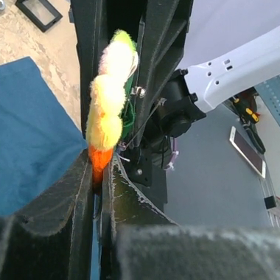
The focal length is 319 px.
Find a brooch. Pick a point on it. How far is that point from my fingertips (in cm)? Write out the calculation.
Where the fingertips would meet: at (101, 157), depth ≈ 14.8 cm
Brooch: at (108, 99), depth ≈ 11.8 cm
Forward = object depth - fingertip depth = 11.8 - 14.8 = -3.0 cm
Right of the fingertips ≈ 0.4 cm
Down from the fingertips ≈ -2.6 cm
Distance = √(forward² + right² + down²) = √((-3.0)² + 0.4² + (-2.6)²) = 4.0 cm
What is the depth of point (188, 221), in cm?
57.8
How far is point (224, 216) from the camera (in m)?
0.668
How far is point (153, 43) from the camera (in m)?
0.152
